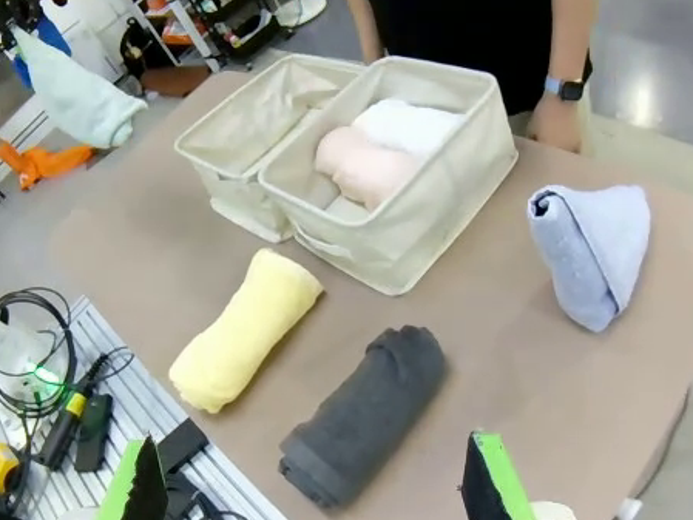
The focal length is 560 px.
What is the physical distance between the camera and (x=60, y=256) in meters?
1.07

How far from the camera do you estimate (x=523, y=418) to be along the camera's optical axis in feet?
1.77

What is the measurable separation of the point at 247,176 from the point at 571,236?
43.6 centimetres

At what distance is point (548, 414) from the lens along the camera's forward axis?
0.53m

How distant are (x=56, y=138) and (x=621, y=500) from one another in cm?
434.3

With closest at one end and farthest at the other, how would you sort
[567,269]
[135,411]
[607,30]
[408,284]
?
[567,269]
[408,284]
[135,411]
[607,30]

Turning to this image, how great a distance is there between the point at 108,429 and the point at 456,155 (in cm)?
76.1

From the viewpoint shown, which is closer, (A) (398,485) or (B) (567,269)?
(B) (567,269)

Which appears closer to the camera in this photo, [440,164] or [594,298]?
[594,298]

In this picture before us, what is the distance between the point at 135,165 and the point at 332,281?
66.2cm

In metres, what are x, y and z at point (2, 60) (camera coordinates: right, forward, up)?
(-2.586, 3.511, 1.546)

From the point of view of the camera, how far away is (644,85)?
200.9cm

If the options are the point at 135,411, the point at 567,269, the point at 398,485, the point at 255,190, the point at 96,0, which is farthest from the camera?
the point at 96,0

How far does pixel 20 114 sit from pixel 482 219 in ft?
13.86

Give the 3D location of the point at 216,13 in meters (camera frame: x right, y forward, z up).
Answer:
(-0.744, 3.014, 1.455)

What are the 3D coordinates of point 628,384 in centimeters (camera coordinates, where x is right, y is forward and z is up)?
(29.1, 51.7, -12.5)

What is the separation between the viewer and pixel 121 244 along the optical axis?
1.00 meters

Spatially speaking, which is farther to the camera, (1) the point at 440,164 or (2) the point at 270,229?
(2) the point at 270,229

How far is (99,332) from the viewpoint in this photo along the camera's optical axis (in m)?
1.09

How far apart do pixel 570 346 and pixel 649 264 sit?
0.14 meters

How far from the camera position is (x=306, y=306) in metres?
0.71

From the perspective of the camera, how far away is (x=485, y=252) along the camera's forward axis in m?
0.69

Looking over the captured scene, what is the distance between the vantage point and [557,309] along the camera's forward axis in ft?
1.97
